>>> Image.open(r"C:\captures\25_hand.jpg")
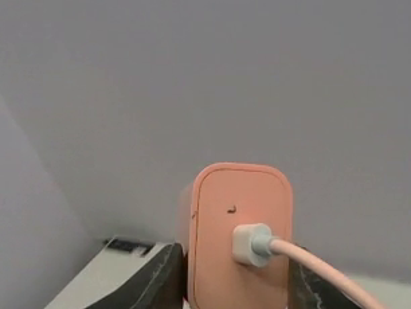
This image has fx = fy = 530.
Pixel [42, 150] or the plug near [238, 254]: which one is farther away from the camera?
pixel [42, 150]
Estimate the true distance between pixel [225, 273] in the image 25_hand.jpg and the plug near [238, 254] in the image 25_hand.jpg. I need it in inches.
0.3
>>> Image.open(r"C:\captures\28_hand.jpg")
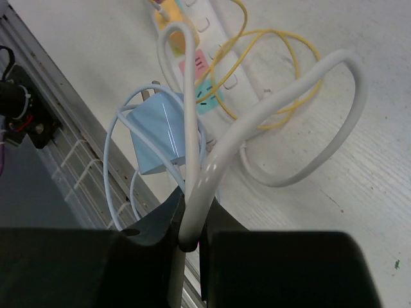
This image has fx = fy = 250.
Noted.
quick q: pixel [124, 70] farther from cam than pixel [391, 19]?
Yes
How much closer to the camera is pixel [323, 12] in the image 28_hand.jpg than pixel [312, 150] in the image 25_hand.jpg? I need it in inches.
14.2
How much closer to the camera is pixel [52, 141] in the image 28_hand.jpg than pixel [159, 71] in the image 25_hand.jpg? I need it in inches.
9.7
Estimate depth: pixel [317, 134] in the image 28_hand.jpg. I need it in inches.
10.3
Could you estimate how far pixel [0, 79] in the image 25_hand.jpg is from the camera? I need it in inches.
36.1
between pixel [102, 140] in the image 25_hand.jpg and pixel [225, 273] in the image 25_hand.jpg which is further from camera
pixel [102, 140] in the image 25_hand.jpg
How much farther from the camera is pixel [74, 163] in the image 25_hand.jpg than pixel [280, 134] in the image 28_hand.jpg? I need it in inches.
26.3
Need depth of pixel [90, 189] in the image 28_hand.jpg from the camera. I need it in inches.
15.9
